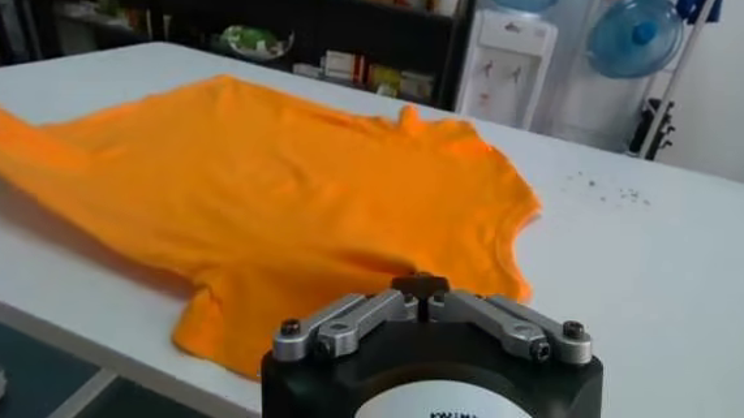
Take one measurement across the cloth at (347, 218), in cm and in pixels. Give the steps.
True span ≈ 42.6 cm
Edge pixels: (92, 238), (539, 204)
Span in the image = sqrt((539 - 92)^2 + (238 - 204)^2) = 448 px
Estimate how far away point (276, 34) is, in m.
2.123
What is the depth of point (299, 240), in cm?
38.1
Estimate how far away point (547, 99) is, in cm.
187.6
